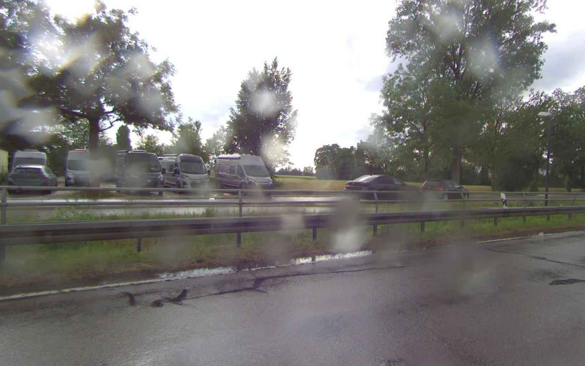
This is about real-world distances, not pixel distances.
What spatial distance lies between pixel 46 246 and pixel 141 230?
199cm

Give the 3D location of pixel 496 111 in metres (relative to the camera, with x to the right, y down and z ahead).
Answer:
(25.24, -8.54, 43.26)

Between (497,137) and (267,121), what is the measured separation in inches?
1150

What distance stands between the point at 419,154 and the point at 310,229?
28260mm

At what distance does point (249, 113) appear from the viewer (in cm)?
3615

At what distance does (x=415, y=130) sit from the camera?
34389mm

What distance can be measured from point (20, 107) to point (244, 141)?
65.4 ft

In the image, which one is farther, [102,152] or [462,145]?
[102,152]

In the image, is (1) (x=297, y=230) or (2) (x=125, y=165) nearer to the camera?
(1) (x=297, y=230)

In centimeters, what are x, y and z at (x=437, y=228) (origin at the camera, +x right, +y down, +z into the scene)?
(439, 131, 1058)

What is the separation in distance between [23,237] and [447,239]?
9874mm

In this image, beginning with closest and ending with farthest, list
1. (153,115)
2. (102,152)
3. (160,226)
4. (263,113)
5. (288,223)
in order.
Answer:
(160,226), (288,223), (153,115), (263,113), (102,152)

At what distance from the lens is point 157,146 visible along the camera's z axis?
192 ft

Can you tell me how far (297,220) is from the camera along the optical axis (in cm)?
792

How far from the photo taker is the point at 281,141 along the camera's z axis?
3596cm

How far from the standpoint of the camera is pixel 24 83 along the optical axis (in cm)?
1610

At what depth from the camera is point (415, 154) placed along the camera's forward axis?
3411cm

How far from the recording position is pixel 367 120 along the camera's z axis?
34.3 meters

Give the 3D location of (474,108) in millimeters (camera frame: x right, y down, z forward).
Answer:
(20340, -8026, 39156)

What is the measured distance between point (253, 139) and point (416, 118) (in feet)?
52.5

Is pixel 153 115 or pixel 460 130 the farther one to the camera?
pixel 460 130

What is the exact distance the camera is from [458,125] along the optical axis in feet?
105

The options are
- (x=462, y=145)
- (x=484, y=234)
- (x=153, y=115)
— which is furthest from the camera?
(x=462, y=145)
